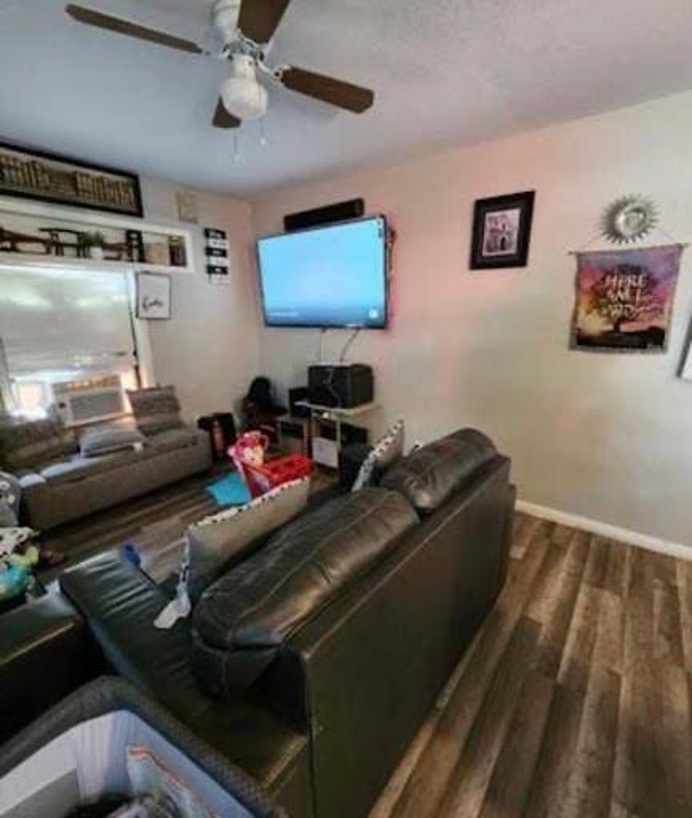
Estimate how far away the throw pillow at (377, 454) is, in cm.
166.9
